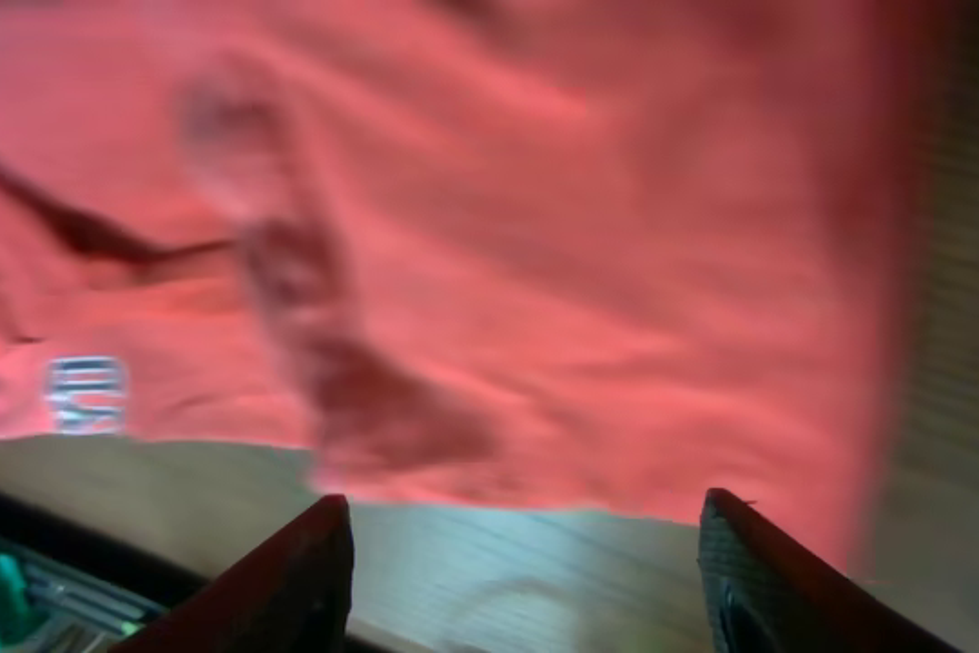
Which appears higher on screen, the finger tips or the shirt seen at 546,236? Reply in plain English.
In the frame, the shirt seen at 546,236 appears higher than the finger tips.

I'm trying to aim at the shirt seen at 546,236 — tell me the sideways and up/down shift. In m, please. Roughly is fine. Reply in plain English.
0.01 meters to the right and 0.02 meters up.

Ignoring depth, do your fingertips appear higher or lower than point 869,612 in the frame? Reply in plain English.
The fingertips are higher in the frame.

